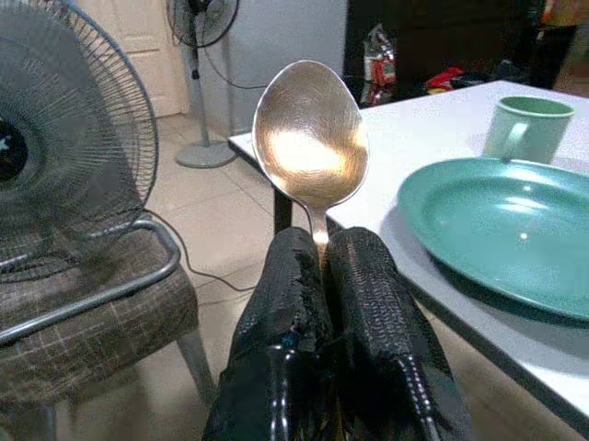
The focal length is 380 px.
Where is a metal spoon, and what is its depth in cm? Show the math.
Location: (311, 138)
Edges: (271, 81), (351, 195)
Size in the image = √((351 − 271)² + (195 − 81)²) = 139 px
True size ≈ 4.8 cm
Distance from the camera = focal length × true size ÷ size in the image = 380 × 4.8 ÷ 139 = 13.1 cm
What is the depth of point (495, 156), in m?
0.430
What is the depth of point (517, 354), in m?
0.227
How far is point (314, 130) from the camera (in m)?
0.132
